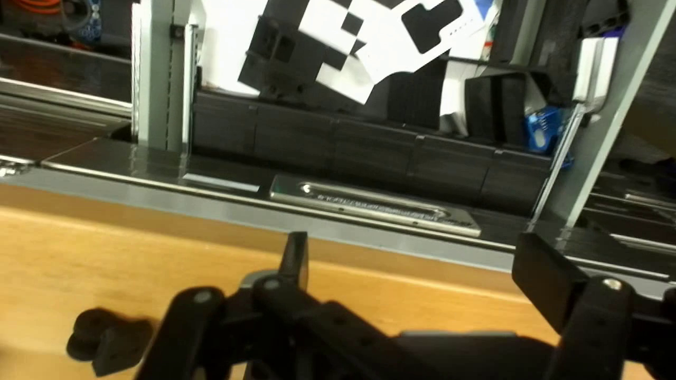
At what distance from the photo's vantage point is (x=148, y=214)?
281 mm

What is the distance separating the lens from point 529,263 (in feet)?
0.486

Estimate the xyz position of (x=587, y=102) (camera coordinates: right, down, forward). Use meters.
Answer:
(0.274, -0.100, 0.430)

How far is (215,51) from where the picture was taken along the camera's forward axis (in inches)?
17.24

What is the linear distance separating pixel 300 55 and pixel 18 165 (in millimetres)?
261

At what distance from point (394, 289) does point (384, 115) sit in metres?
0.252

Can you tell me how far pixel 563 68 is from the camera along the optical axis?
16.53 inches

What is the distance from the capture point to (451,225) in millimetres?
366

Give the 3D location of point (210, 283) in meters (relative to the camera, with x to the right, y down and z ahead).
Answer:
(-0.091, 0.064, 0.272)

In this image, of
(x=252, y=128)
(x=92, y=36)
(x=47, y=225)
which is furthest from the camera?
(x=92, y=36)

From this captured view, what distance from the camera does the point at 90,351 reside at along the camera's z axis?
26.4 cm

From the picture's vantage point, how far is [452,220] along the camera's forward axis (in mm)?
375

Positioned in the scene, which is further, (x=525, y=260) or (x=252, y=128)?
(x=252, y=128)

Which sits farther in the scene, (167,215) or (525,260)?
(167,215)

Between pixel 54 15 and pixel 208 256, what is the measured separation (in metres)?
1.155

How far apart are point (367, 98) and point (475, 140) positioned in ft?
0.442

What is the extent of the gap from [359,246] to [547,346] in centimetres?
21.4

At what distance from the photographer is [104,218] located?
26.4 cm

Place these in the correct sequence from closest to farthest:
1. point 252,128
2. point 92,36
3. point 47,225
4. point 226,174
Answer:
1. point 47,225
2. point 226,174
3. point 252,128
4. point 92,36

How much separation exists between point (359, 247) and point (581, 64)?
325 mm

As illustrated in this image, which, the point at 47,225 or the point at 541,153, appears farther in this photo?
the point at 541,153

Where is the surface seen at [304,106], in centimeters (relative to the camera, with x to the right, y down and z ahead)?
(-4.0, -9.7, 43.9)

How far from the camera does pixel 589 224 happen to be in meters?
0.472
